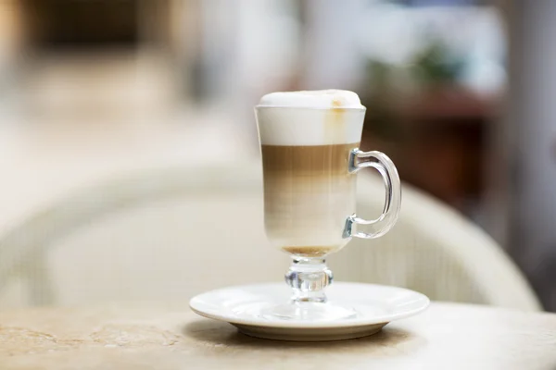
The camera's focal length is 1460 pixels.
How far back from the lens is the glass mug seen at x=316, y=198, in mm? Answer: 980 millimeters
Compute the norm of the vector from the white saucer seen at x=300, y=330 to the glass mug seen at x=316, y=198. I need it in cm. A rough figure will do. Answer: 10 centimeters
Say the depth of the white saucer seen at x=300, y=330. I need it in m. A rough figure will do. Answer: 0.92 meters
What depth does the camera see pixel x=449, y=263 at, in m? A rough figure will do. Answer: 1.28 meters
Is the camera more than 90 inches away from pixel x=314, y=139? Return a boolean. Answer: false
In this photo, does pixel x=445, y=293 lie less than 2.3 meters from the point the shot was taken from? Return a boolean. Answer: true
